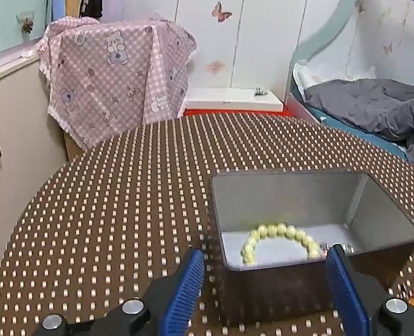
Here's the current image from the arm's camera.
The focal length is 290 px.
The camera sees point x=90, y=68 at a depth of 39.4in.
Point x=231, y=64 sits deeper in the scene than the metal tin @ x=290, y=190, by 58.9in.
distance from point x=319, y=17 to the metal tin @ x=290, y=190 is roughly 69.8in
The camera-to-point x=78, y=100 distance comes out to 41.5in.
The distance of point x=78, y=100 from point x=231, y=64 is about 40.1in.
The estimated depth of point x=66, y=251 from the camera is 9.0in.
